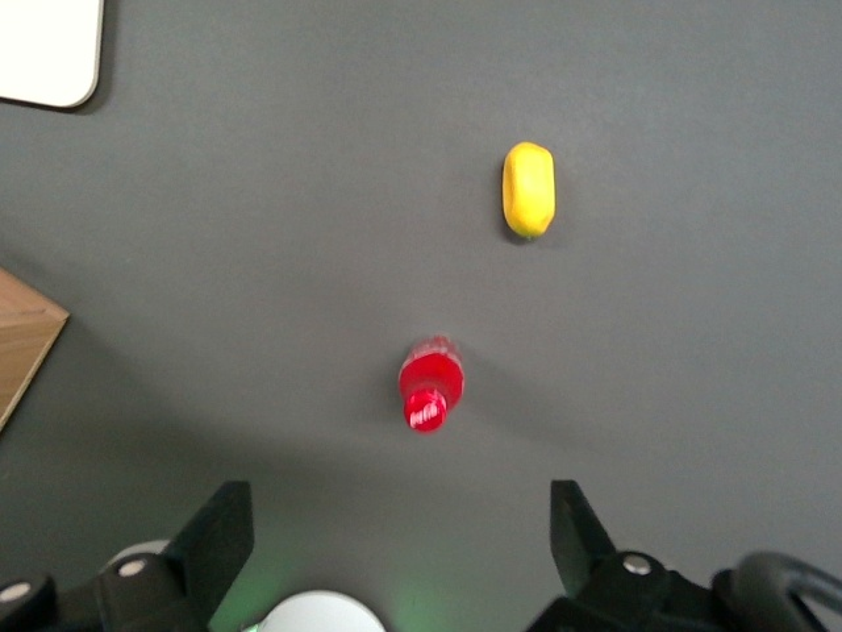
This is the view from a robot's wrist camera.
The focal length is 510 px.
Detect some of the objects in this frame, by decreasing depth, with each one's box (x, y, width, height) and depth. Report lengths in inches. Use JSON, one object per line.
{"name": "white tray", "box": [0, 0, 104, 108], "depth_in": 19.1}
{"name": "wooden box", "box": [0, 269, 68, 162], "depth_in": 18.4}
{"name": "yellow plastic object", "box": [503, 142, 52, 96], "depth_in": 17.4}
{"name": "red bottle", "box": [399, 336, 65, 97], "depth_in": 14.2}

